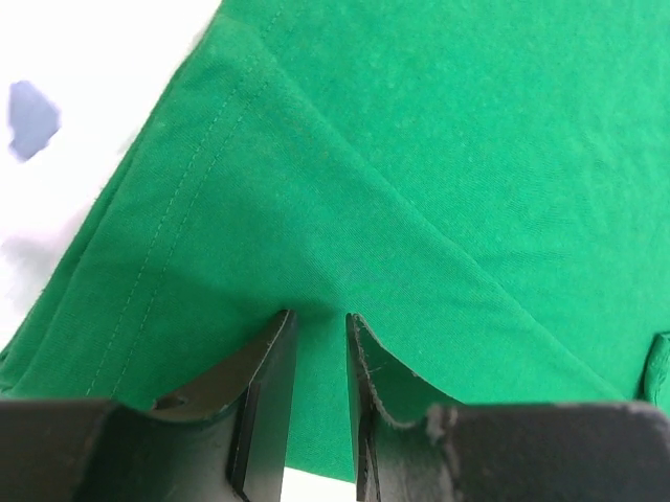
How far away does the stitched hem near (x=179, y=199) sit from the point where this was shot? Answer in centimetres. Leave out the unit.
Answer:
12.7
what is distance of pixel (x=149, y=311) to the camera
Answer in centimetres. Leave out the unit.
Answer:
13.0
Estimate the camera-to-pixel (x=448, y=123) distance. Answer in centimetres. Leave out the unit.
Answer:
17.7
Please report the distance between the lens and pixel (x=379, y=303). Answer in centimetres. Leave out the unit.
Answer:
17.3
